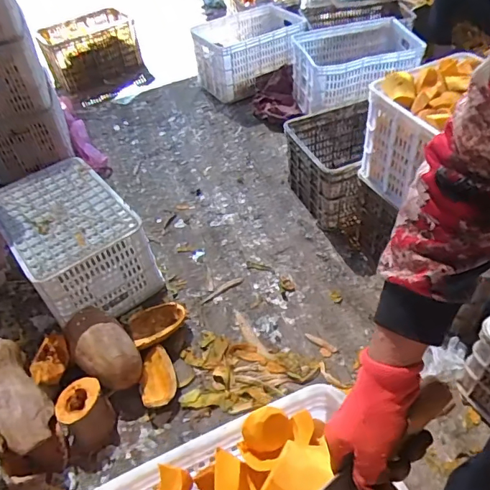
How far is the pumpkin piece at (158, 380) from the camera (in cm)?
121.4
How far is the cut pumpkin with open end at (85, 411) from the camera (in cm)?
112.3
